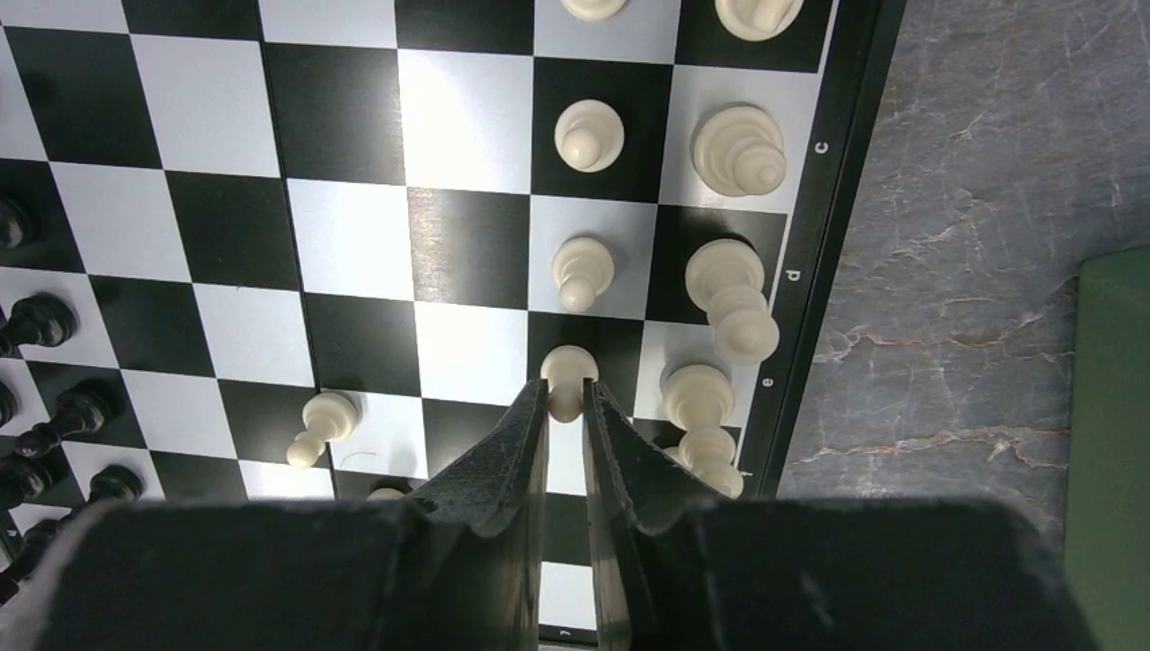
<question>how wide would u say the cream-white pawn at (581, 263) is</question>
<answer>1.6 cm</answer>
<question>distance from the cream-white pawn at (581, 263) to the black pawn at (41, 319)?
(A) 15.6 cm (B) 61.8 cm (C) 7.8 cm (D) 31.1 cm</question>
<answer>(A) 15.6 cm</answer>
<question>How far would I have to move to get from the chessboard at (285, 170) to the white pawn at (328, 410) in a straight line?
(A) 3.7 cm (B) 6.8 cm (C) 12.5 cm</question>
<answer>(B) 6.8 cm</answer>
